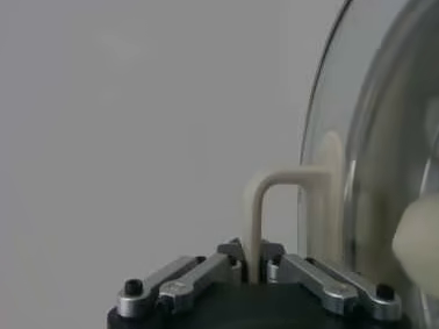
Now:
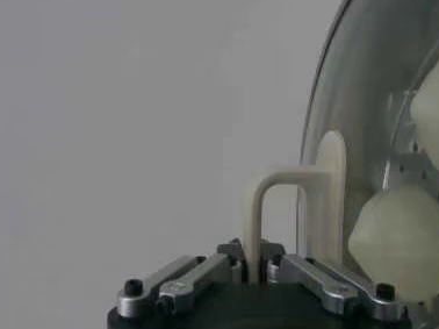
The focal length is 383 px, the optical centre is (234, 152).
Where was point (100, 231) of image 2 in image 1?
[131, 227]
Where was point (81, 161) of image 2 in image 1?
[118, 157]
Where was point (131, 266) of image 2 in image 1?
[160, 263]
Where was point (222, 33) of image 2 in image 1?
[260, 41]
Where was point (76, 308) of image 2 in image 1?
[103, 301]
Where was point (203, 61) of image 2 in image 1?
[240, 67]
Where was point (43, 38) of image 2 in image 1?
[89, 39]
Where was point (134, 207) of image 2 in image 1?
[165, 205]
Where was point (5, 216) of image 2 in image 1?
[41, 207]
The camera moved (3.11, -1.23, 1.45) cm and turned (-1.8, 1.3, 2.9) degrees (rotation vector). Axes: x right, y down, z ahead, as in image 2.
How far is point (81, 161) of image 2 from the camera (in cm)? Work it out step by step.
In image 1: (118, 157)
Lens distortion: small
Corrected for the turn = (118, 157) rotated by (1.8, -1.3, -2.9) degrees = (109, 151)
Disparity in x = 109 - 81 = 28 px
Pixels from centre = 109 - 234 = -125 px
Depth = (focal length * move right - pixels from centre * move ahead) / disparity = (383 * 3.11 - (-125) * 1.45) / 28 = (1191.13 - (-181.25)) / 28 = 1372.38 / 28 = 49.0 cm
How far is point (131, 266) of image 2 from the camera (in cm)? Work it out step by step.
In image 1: (160, 263)
Lens distortion: small
Corrected for the turn = (160, 263) rotated by (1.8, -1.3, -2.9) degrees = (157, 254)
Disparity in x = 157 - 131 = 26 px
Pixels from centre = 157 - 234 = -77 px
Depth = (focal length * move right - pixels from centre * move ahead) / disparity = (383 * 3.11 - (-77) * 1.45) / 26 = (1191.13 - (-111.65)) / 26 = 1302.78 / 26 = 50.1 cm
